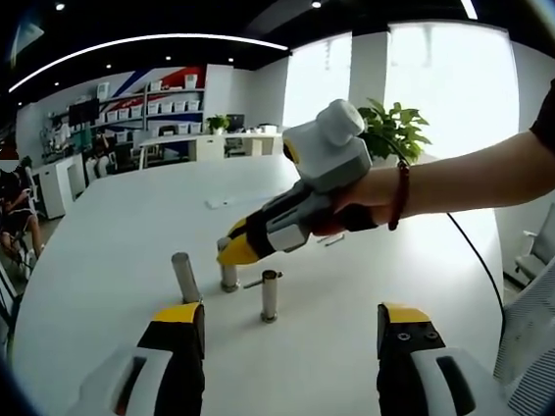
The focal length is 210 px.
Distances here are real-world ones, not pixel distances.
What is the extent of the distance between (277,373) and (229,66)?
6.019 m

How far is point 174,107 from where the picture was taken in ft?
13.204

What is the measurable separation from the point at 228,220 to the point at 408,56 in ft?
9.906

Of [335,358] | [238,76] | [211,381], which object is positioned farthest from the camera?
[238,76]

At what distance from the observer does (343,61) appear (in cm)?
272.9

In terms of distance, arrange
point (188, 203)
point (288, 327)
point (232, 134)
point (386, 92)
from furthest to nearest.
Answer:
point (232, 134), point (386, 92), point (188, 203), point (288, 327)

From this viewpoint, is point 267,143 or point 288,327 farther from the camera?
point 267,143

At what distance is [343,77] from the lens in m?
2.836

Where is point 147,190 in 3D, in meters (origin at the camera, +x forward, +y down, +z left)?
(0.555, -0.056, 0.404)

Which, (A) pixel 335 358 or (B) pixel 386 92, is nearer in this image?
(A) pixel 335 358

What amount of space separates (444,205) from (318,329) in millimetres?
182

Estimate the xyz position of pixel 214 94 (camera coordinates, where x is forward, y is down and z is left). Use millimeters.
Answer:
(4568, -2886, 1625)

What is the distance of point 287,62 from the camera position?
12.555 feet

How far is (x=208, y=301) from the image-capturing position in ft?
0.712

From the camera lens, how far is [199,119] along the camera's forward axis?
176.47 inches

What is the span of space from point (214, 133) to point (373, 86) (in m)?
2.493

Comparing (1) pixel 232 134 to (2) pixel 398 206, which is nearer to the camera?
(2) pixel 398 206

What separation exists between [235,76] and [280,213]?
5839 millimetres

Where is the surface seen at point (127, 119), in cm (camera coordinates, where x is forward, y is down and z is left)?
(350.8, -204.2, 341.0)

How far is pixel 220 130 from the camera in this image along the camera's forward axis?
120.47 inches

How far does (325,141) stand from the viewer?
0.170 m

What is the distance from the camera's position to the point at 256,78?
4.927 meters

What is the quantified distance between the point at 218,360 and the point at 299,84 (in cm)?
450.2
